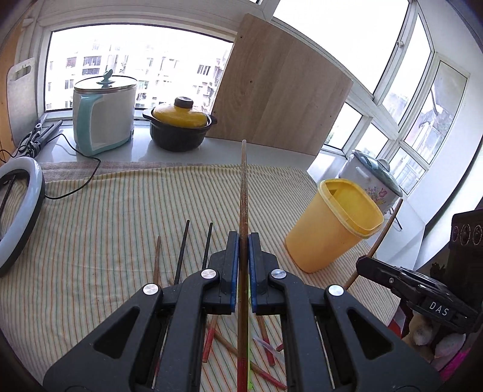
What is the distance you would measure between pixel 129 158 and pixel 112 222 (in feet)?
0.591

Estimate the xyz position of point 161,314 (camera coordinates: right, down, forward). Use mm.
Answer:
(-34, 52, 60)

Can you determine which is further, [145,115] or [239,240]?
[145,115]

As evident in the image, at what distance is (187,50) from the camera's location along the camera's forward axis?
0.432 metres

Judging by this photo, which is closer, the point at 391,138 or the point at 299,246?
the point at 299,246

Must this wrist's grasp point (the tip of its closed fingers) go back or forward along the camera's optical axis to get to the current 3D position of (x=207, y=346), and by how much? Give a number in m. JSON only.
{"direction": "forward", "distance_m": 0.026}

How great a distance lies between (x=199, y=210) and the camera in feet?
1.062

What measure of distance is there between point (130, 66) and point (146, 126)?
21.0 cm

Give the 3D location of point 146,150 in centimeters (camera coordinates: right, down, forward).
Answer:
(-23.2, -9.9, 40.4)

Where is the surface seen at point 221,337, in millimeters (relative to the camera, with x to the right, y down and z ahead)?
(-25, 180, 174)

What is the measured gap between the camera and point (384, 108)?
0.874 m

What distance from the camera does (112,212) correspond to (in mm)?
245

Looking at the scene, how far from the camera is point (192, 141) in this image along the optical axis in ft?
1.426

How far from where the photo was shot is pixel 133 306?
5.2 cm

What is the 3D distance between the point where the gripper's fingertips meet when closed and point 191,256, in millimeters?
154

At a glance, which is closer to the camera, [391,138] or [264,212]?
[264,212]

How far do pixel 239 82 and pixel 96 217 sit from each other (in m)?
0.493

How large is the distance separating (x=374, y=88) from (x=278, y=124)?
823 mm

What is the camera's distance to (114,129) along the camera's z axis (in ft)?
1.052

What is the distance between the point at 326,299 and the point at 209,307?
0.048 meters

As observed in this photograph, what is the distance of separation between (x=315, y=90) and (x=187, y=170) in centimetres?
54.8

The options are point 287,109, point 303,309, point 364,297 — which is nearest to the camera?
point 303,309

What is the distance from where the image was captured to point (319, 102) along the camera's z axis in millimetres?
626

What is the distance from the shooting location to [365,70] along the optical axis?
2.319 feet

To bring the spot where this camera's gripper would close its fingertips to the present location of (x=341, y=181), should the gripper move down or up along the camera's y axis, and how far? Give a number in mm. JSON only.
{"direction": "up", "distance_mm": 51}

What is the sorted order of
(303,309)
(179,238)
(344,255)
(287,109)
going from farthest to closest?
(287,109)
(344,255)
(179,238)
(303,309)

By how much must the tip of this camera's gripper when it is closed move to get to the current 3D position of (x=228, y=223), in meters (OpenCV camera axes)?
(-0.024, 0.025, 0.196)
